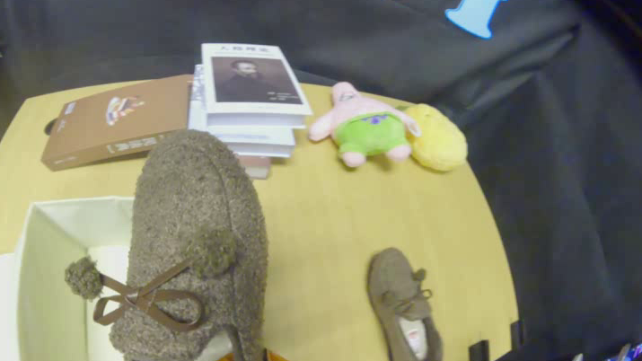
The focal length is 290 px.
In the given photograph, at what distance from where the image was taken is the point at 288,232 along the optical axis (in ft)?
1.468

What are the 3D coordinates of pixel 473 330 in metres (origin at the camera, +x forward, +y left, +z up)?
(0.456, -0.325, -0.307)

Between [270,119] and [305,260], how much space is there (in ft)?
0.848

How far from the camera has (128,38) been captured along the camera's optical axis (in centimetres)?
55.9

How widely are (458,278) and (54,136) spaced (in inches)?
32.22

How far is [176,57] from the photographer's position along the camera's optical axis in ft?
2.193

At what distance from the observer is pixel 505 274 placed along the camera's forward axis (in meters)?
0.571

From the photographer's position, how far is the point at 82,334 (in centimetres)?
21.5

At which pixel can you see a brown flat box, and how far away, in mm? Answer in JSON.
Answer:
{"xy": [111, 121], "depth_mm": 395}

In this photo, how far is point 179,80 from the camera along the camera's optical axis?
48.8 centimetres

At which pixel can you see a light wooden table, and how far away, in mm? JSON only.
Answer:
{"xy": [324, 223], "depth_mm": 480}

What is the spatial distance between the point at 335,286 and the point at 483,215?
459mm

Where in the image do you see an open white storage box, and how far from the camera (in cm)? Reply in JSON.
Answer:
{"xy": [58, 330], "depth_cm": 16.9}

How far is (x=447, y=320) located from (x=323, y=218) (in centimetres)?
31.7

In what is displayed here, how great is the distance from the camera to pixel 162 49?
0.633m

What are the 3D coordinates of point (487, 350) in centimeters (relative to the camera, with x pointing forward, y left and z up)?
(42.2, -35.8, -34.4)

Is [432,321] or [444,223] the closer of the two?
[432,321]

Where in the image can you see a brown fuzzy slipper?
(197, 257)

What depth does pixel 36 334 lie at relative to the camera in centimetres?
12.8

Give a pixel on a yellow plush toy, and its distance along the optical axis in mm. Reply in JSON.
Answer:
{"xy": [438, 138], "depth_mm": 614}

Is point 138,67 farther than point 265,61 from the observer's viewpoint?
Yes

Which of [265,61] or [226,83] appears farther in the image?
[265,61]
